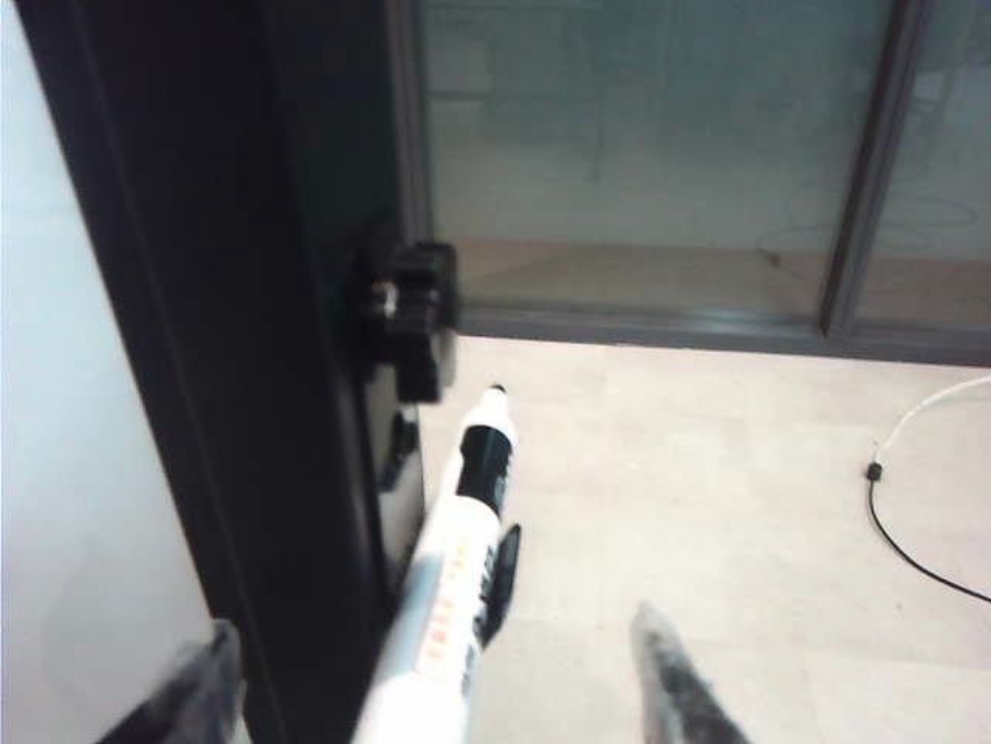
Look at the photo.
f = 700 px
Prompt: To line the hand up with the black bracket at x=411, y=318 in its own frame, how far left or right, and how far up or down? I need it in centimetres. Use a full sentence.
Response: To line the gripper up with the black bracket at x=411, y=318 in its own frame, it should move 0.3 cm left and 4.0 cm up.

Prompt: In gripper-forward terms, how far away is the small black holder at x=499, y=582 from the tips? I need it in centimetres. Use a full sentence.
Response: The forward offset of the small black holder at x=499, y=582 from the gripper's fingertips along the approach axis is 2.1 cm.

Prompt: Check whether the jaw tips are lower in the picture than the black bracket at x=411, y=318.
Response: Yes.

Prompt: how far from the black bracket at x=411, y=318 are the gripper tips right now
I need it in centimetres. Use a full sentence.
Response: Distance from the claw tips to the black bracket at x=411, y=318 is estimated at 4.4 cm.

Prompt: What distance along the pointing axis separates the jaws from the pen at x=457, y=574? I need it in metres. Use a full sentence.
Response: Counting only the direction the gripper points, the pen at x=457, y=574 is ahead of the jaw tips by 0.019 m.

